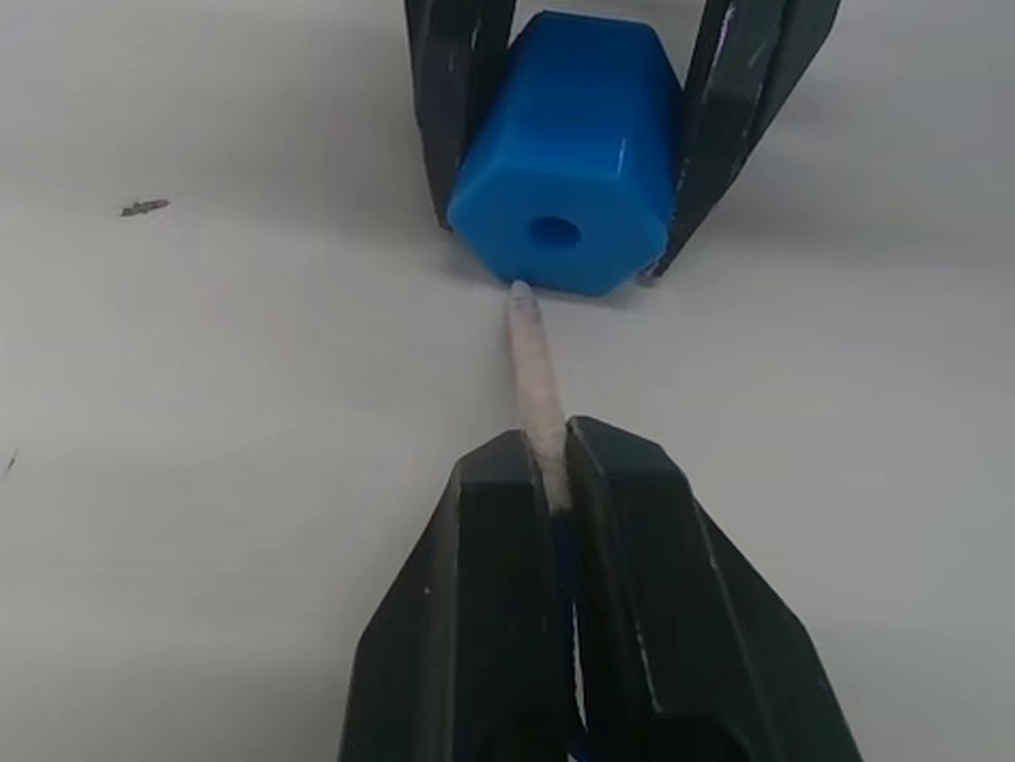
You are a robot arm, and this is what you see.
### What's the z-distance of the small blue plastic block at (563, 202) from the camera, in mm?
104 mm

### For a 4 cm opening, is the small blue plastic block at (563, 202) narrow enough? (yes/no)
yes

